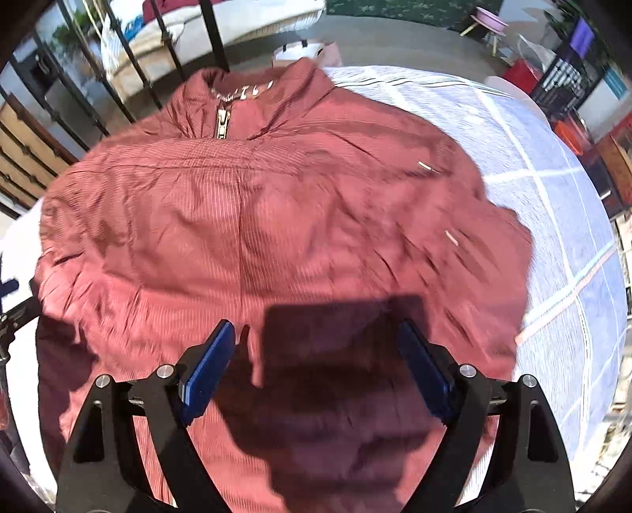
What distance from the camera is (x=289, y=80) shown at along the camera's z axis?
0.174m

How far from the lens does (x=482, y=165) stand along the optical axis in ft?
0.678

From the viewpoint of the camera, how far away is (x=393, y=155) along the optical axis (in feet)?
0.551

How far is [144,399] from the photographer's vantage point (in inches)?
2.05

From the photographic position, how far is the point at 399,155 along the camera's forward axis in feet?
0.552

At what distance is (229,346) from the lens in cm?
10.1

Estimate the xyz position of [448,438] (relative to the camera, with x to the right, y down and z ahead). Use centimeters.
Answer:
(3.5, 4.8, 4.4)

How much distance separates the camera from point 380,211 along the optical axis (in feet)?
0.500

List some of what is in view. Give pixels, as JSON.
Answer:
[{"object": "round tabletop", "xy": [552, 204]}, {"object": "brass zipper", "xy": [222, 122]}, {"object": "white bed", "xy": [221, 28]}, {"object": "pink stool", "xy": [491, 19]}, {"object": "green carpet", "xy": [403, 10]}, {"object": "collar", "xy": [253, 90]}]

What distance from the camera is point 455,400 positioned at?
0.196ft

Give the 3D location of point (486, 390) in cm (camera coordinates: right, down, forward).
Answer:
(5.6, 4.4, 5.6)
